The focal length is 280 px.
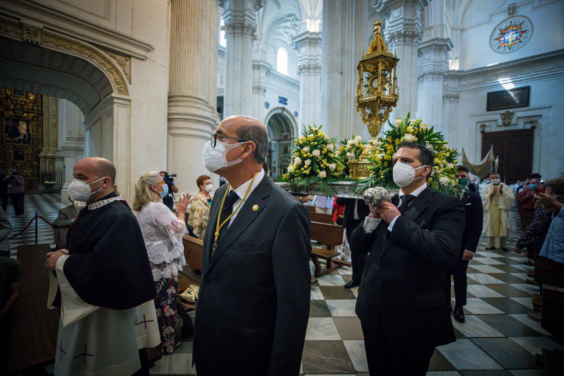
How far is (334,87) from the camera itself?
32.2 feet

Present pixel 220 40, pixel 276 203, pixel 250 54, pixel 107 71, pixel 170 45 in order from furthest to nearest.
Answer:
pixel 220 40 → pixel 250 54 → pixel 170 45 → pixel 107 71 → pixel 276 203

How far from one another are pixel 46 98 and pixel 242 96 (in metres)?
14.5

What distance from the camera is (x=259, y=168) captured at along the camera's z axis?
1.63 m

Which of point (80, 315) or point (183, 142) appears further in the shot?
point (183, 142)

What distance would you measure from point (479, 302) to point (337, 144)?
6.49 meters

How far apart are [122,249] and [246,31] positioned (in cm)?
1629

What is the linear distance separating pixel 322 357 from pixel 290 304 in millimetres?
2045

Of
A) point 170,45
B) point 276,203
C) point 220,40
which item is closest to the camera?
point 276,203

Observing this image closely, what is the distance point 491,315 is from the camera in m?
3.85

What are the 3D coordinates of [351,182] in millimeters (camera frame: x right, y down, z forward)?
(982, -77, 3932)

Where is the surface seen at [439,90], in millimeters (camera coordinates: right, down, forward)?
(11059, -6864, 19734)

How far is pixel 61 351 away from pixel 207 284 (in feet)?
4.27

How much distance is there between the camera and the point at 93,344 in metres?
1.87

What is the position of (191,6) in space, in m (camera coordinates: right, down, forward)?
(-2.09, -4.18, 6.46)

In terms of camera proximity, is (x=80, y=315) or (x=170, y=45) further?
(x=170, y=45)

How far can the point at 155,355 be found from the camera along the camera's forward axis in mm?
2676

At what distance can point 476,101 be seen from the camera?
22516mm

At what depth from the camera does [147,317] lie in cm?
227

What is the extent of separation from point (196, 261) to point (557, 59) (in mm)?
27246

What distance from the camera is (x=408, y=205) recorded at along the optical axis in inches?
80.1

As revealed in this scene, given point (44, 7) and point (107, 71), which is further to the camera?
point (107, 71)

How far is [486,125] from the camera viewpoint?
21.9 meters
